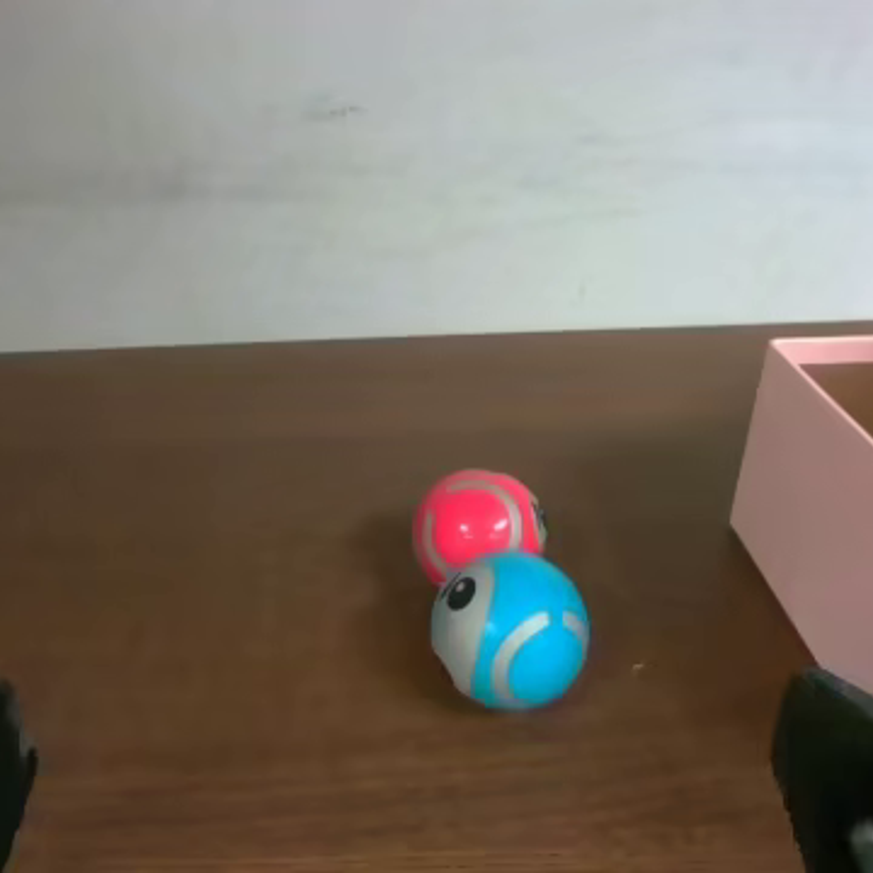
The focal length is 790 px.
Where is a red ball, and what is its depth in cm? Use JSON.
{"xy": [481, 512], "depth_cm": 33.0}
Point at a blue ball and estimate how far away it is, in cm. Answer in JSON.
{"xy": [508, 622], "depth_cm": 27.5}
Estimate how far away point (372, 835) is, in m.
0.260
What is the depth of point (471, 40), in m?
0.525
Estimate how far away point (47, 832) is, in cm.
26.5
